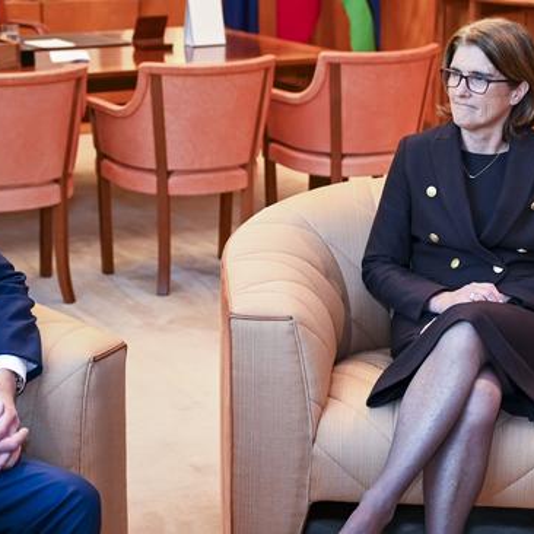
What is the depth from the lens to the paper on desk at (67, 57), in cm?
602.3
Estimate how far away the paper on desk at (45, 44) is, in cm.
640.2
